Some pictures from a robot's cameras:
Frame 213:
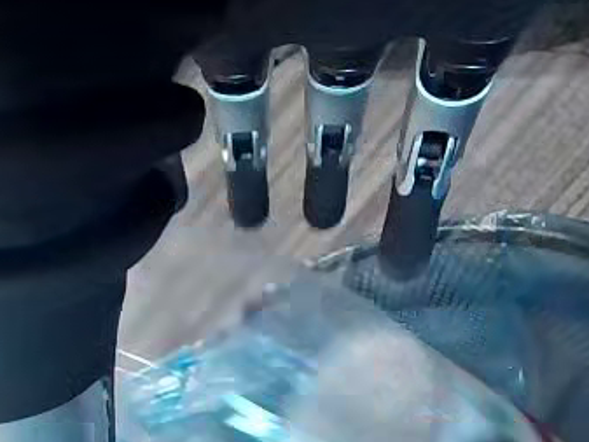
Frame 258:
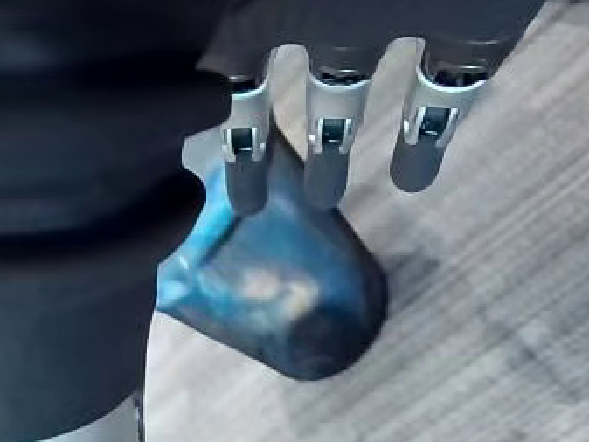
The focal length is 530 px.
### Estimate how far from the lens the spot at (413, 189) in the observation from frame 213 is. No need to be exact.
Approx. 165 mm.

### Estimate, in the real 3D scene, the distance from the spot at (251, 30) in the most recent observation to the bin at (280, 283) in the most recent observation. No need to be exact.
Approx. 435 mm.

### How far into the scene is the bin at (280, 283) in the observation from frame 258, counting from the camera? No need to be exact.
Approx. 520 mm.

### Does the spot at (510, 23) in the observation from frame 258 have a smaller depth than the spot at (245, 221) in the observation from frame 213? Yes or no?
Yes.

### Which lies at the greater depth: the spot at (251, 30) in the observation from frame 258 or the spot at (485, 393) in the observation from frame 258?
The spot at (485, 393) in the observation from frame 258.

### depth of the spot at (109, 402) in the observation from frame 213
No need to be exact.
Approx. 100 mm.

